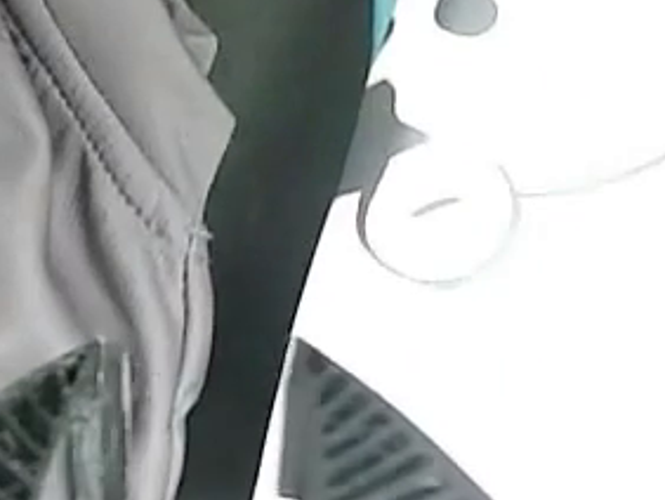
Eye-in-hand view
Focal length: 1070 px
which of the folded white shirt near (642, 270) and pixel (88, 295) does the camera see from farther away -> The folded white shirt near (642, 270) is farther.
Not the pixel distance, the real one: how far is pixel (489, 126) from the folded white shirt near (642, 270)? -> That's roughly 4.3 cm.
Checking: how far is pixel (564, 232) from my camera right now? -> It's roughly 21.9 cm from the lens.
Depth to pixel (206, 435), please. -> It's 22.0 cm away.
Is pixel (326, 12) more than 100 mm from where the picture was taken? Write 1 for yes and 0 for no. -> 1
